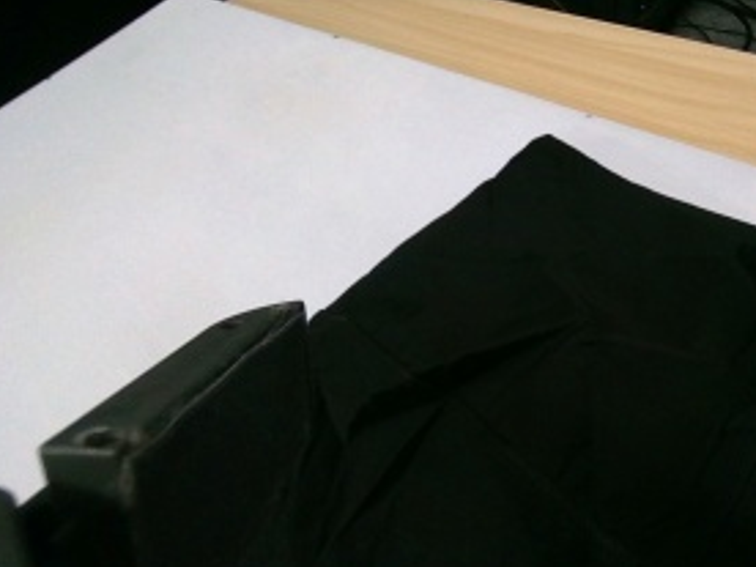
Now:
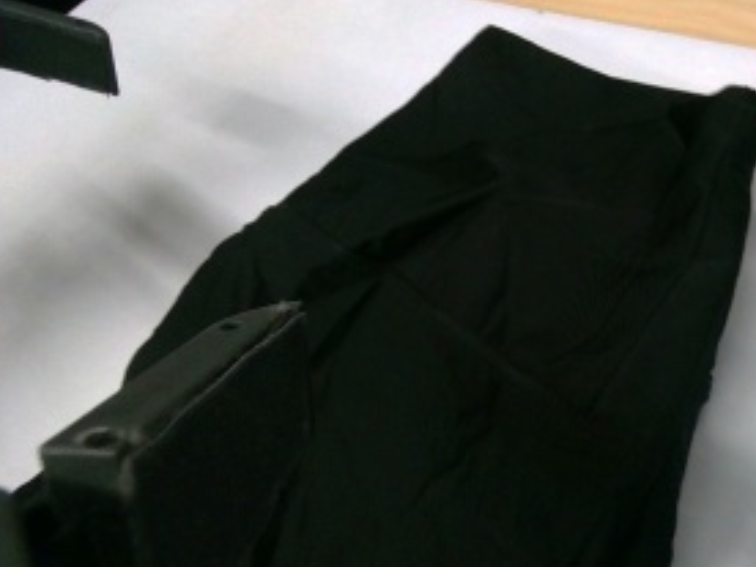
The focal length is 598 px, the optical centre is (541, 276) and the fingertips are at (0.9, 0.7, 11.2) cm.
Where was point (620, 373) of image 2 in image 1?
[715, 549]
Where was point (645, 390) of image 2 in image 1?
out of view
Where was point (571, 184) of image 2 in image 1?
[642, 320]
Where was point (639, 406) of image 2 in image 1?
out of view
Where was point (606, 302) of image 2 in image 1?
[694, 464]
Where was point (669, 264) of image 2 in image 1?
out of view
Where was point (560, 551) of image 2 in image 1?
out of view
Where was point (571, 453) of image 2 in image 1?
out of view
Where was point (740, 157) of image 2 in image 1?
out of view
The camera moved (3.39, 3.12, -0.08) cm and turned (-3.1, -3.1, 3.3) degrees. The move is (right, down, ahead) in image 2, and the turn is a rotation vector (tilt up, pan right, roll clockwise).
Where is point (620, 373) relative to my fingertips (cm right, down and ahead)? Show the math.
Same point in image 1: (715, 549)
Lens distortion: small
Corrected for the turn = (715, 549) rotated by (3.1, 3.1, -3.3) degrees = (761, 504)
Shift in x = 761 - 620 = 141 px
Pixels from centre = 761 - 541 = 220 px
Depth = (focal length * move right - pixels from centre * move ahead) / shift = (598 * 3.39 - 220 * (-0.08)) / 141 = (2027.22 - (-17.6)) / 141 = 2044.82 / 141 = 14.5 cm
Right of the camera = (x - centre x) * depth / focal length = (620 - 541) * 14.5 / 598 = 1.9 cm
Down from the camera = (y - centre y) * depth / focal length = (373 - 276) * 14.5 / 598 = 2.4 cm
Offset = (right, down, depth) - fingertips = (1.9, 2.4, 14.5) - (0.9, 0.7, 11.2) = (1.0, 1.7, 3.3) cm
Would the fingertips close on that exact spot? no
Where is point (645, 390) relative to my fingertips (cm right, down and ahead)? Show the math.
Same point in image 1: out of view, so can't triangulate
Depth: about 14.1 cm
Right of the camera = (x - centre x) * depth / focal length = (645 - 541) * 14.1 / 598 = 2.5 cm
Down from the camera = (y - centre y) * depth / focal length = (390 - 276) * 14.1 / 598 = 2.7 cm
Offset = (right, down, depth) - fingertips = (2.5, 2.7, 14.1) - (0.9, 0.7, 11.2) = (1.6, 2.0, 2.9) cm
Would the fingertips close on that exact spot? no
